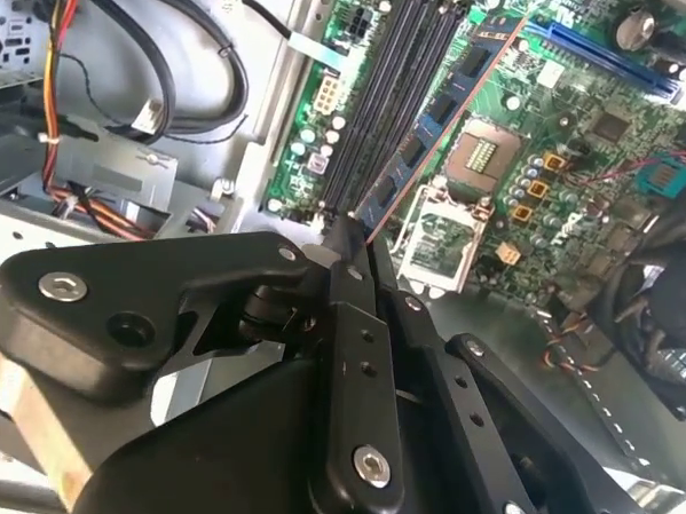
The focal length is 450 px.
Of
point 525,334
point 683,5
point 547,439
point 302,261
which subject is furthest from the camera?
point 525,334

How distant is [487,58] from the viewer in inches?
5.43

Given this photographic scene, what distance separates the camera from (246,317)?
4.14 inches

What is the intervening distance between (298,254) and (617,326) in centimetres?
23.2

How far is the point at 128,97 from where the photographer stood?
0.909 ft

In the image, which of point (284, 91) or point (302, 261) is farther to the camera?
point (284, 91)

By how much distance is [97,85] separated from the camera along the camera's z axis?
0.27 m

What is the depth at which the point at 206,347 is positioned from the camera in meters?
0.10

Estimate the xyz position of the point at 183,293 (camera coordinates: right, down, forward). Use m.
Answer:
(-0.029, 0.007, 0.082)

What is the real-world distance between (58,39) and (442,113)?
185 mm

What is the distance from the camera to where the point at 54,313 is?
6.3cm

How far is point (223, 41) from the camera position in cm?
25.6

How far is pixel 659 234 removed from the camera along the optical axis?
259 mm

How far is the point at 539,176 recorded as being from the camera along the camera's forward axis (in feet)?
0.98

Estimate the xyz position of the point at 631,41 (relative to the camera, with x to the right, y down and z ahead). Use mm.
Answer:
(163, -122, 256)

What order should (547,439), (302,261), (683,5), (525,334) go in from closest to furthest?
1. (547,439)
2. (302,261)
3. (683,5)
4. (525,334)

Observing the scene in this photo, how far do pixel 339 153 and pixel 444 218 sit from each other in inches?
3.41

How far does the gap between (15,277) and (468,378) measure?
0.271ft

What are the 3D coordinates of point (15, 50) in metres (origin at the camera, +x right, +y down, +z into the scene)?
(-0.178, -0.112, 0.244)

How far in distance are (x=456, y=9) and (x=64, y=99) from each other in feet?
0.77

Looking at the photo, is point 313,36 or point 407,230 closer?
point 313,36

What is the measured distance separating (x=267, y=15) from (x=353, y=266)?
0.18m

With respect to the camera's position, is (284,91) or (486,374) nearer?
(486,374)
